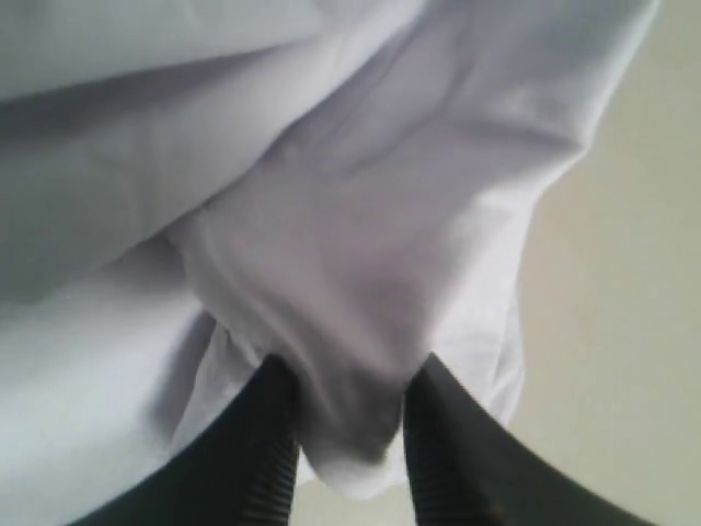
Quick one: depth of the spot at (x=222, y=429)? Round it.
8cm
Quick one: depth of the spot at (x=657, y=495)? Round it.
23cm
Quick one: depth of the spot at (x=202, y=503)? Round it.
6cm
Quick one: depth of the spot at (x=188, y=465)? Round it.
7cm
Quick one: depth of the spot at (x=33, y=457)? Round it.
15cm
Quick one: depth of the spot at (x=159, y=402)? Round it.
16cm
